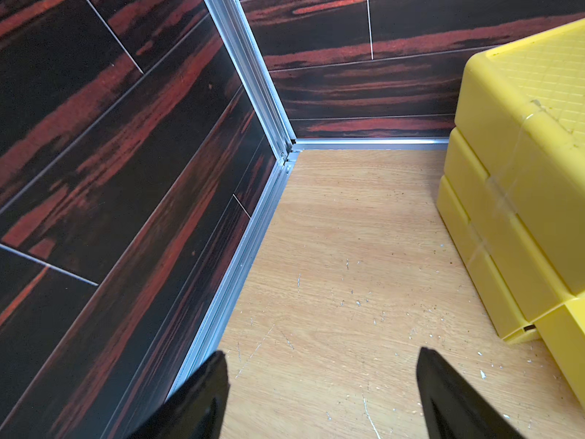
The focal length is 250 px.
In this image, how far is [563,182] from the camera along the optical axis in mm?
144

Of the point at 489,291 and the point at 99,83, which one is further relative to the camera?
the point at 99,83

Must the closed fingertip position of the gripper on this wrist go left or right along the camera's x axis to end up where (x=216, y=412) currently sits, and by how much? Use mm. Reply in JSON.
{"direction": "left", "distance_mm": 36}

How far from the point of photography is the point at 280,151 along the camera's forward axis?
605mm

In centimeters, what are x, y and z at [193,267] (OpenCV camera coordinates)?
(-16.5, 7.8, 43.8)

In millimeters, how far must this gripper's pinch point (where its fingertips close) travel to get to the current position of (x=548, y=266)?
204

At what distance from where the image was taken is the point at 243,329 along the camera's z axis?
0.40 m

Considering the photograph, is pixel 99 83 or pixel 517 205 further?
pixel 99 83

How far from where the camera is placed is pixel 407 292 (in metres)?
0.34

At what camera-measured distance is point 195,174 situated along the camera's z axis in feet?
1.38

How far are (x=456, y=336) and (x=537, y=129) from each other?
9.46 inches

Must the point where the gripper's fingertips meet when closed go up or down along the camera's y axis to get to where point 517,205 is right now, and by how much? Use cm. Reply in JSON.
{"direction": "up", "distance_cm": 6.3}

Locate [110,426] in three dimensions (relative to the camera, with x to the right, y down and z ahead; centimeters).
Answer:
(-23.6, 25.3, 34.7)

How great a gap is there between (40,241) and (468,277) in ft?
1.64

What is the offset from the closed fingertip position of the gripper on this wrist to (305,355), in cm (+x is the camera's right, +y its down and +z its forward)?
(0.9, 12.7, 24.9)

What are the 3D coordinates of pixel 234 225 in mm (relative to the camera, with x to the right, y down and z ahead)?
(-114, 12, 515)

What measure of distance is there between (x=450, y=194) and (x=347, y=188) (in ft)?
0.64

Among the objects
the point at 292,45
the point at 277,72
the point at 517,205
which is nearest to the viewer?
the point at 517,205

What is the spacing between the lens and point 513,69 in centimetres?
19.9

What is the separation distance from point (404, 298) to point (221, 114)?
416 millimetres

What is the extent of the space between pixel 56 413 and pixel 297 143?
0.56 metres

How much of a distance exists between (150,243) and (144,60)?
0.22 meters

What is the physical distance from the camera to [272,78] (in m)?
0.51

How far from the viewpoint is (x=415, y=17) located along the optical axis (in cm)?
33.0

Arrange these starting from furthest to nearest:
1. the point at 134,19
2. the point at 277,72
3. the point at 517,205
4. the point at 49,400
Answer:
the point at 277,72 → the point at 134,19 → the point at 49,400 → the point at 517,205

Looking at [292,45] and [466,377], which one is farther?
[292,45]

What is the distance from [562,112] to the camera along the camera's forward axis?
161 millimetres
